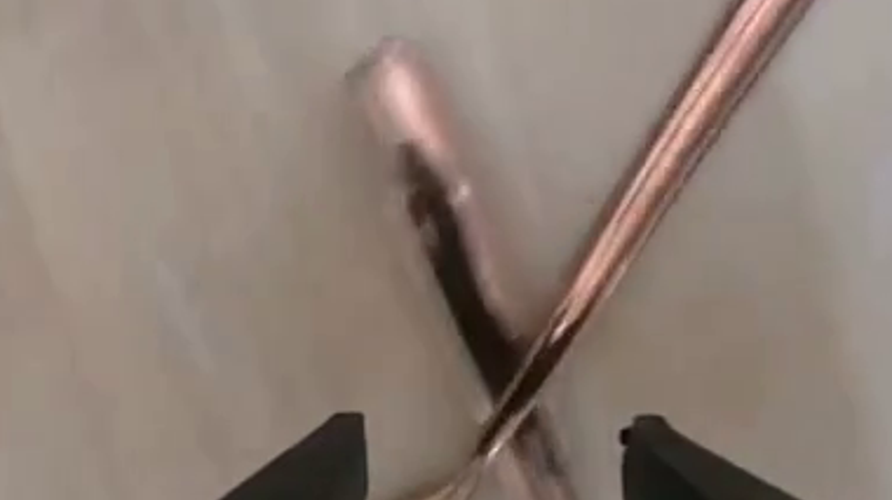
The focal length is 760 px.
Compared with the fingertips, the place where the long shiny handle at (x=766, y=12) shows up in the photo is higher.
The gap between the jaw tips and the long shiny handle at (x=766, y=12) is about 8.9 centimeters.
